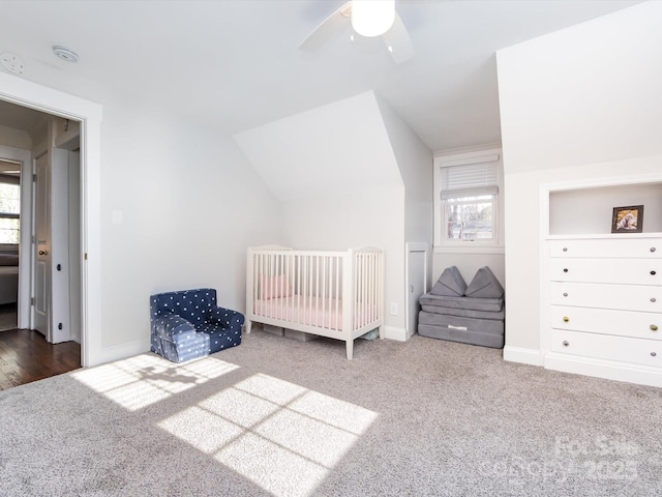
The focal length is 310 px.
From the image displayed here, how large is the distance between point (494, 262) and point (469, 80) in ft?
7.14

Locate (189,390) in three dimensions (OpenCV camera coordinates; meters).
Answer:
(-0.91, 0.91, 2.00)

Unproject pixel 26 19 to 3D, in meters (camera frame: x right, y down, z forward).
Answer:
(-1.72, -1.29, 1.75)

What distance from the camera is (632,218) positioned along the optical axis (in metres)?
2.39

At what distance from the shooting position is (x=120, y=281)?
101 inches

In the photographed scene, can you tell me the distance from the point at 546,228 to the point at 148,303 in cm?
339

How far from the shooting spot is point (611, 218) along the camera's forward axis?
8.44ft

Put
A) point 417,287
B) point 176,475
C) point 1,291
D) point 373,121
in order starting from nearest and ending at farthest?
point 176,475 → point 373,121 → point 417,287 → point 1,291

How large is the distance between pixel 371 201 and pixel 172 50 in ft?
7.06

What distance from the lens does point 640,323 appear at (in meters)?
2.14

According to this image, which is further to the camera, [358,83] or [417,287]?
[417,287]

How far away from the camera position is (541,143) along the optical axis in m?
2.32

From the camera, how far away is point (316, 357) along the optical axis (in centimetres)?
262

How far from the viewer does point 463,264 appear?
12.7ft

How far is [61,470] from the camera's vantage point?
1287mm

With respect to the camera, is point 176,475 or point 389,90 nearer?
point 176,475

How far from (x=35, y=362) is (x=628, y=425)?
401 cm

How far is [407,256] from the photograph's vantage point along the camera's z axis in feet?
10.4

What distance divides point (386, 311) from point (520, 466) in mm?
1969

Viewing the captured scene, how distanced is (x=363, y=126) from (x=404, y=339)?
2.09m

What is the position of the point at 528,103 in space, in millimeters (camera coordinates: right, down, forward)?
(1371, -1011, 2160)

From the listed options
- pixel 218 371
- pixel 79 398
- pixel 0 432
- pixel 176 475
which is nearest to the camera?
pixel 176 475

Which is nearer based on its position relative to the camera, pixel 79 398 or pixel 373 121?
pixel 79 398
